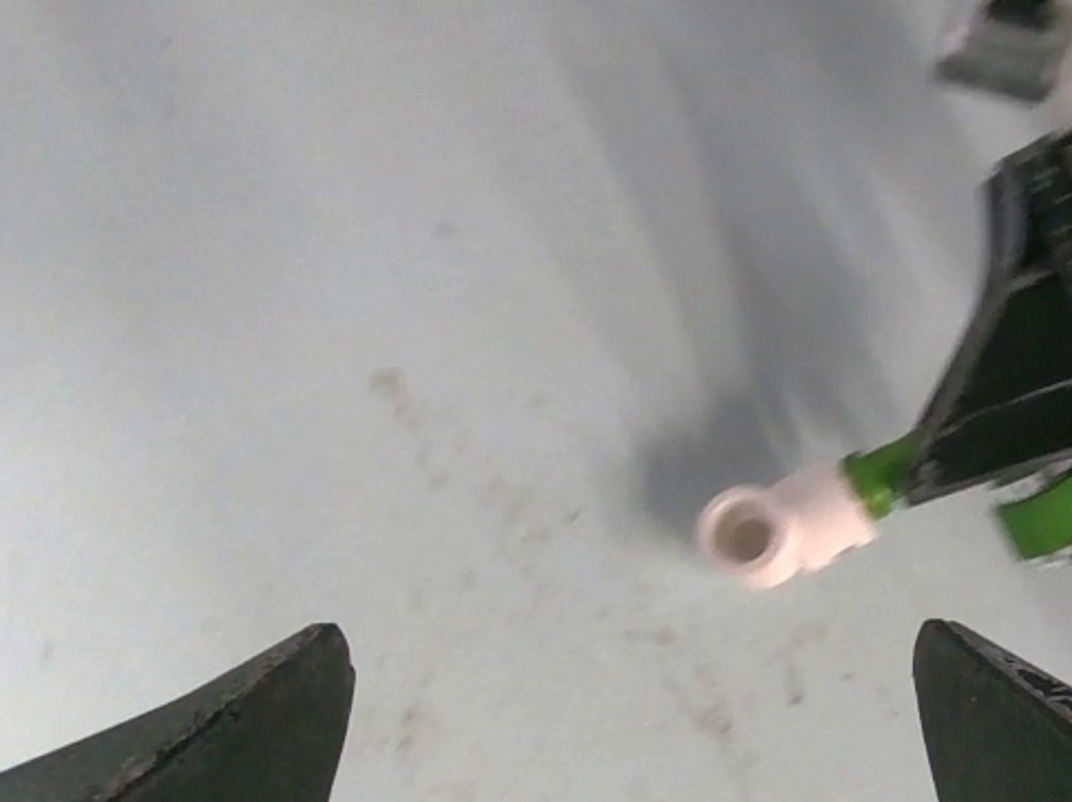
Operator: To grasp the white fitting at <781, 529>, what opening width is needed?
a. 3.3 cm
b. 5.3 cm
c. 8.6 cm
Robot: a.
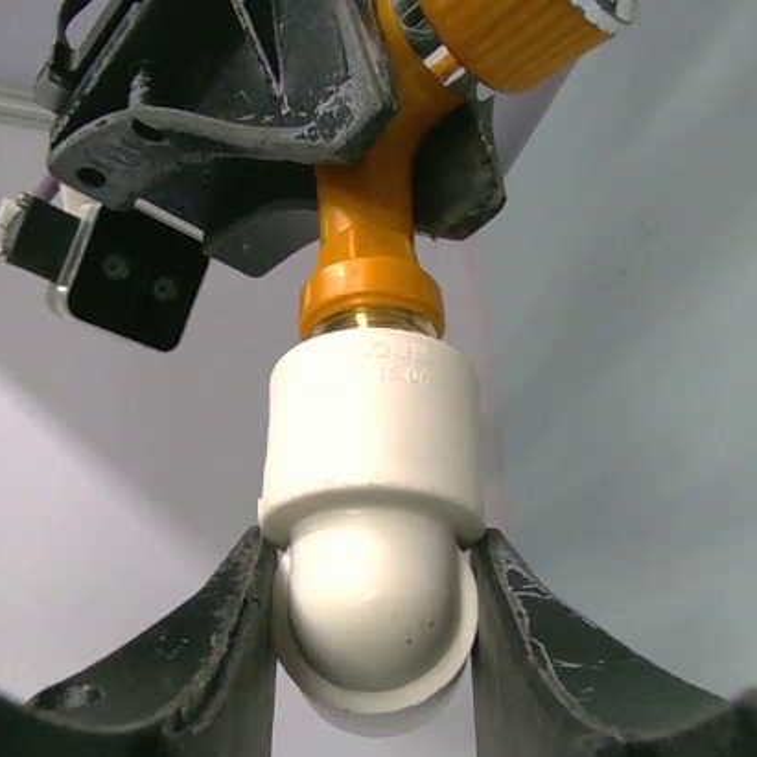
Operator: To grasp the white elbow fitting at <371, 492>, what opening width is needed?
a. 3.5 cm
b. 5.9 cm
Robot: a.
